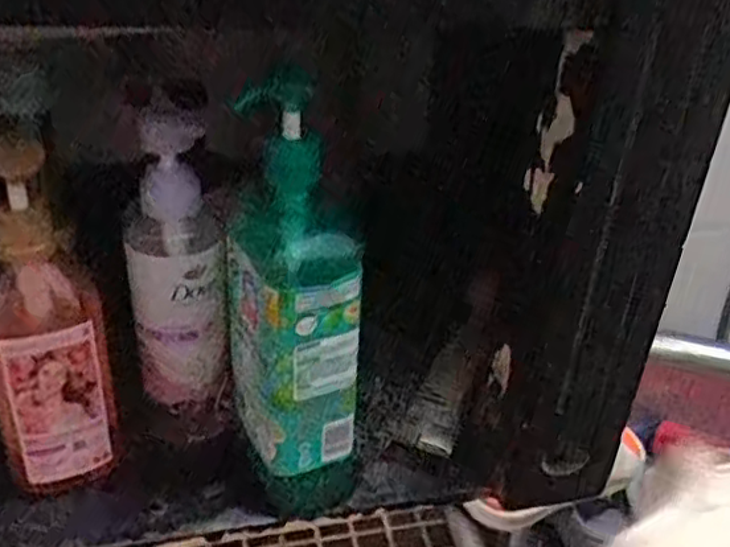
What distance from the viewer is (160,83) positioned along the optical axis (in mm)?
439

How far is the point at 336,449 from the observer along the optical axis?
0.50 m

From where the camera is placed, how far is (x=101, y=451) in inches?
20.02

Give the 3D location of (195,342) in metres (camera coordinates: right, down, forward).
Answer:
(-0.112, 0.046, 0.508)

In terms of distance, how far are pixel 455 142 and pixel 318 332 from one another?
6.22 inches

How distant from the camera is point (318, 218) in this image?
1.448 feet

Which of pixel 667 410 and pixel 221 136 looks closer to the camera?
pixel 221 136

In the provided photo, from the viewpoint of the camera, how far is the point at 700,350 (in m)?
1.06

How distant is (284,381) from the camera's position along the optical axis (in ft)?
1.48

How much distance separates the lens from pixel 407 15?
43.0 cm

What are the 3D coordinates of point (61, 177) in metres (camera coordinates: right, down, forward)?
(-0.188, -0.059, 0.479)

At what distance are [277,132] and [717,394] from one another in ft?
2.83

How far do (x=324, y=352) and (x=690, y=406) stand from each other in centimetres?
79.2

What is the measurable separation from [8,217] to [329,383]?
20.6cm

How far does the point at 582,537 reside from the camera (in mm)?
820

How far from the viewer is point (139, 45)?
432 mm

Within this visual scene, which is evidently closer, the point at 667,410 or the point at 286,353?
the point at 286,353

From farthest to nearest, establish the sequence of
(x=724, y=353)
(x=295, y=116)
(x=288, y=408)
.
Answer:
(x=724, y=353)
(x=288, y=408)
(x=295, y=116)

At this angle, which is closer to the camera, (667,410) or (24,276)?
(24,276)

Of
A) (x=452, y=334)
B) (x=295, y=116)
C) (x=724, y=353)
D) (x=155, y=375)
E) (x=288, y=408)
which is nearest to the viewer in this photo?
(x=295, y=116)

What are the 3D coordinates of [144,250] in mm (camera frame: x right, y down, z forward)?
(-139, -15, 486)

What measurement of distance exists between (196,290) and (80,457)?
5.33 inches

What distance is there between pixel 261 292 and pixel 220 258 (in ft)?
0.19
